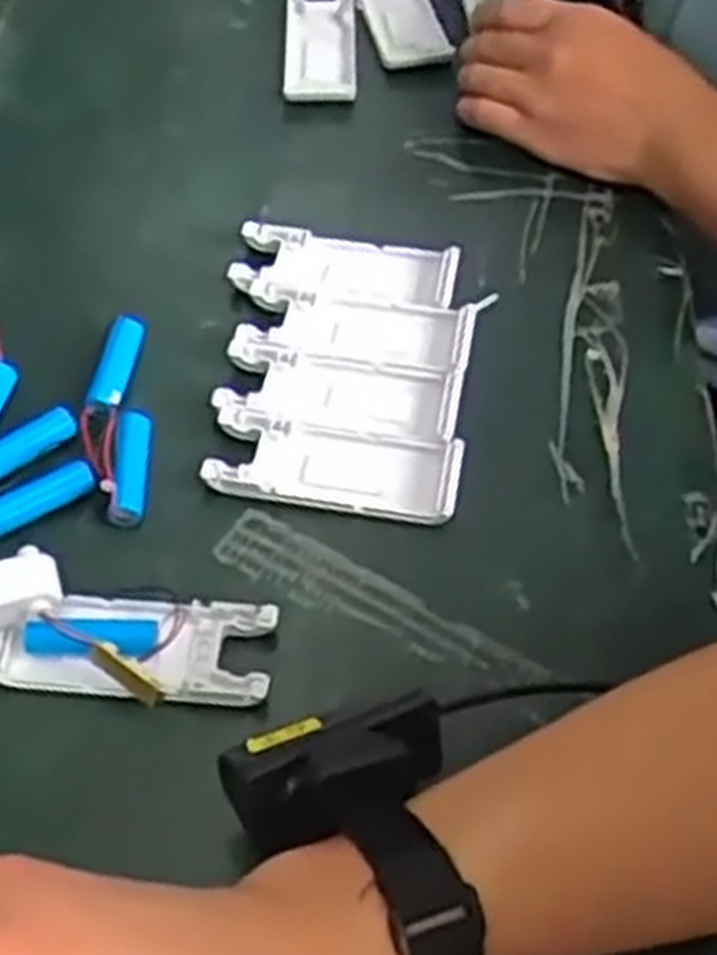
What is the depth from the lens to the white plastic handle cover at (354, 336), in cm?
55.9
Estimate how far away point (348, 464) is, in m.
0.51
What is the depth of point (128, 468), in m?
0.50
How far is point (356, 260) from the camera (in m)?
0.58
